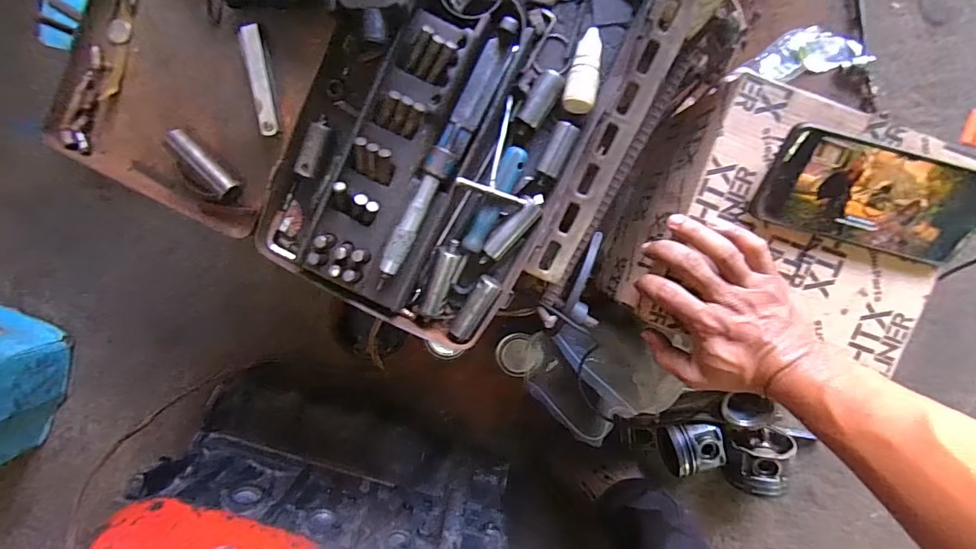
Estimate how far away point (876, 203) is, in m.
0.357
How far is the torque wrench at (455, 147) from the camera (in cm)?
35.7
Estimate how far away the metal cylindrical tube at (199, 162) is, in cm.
38.7
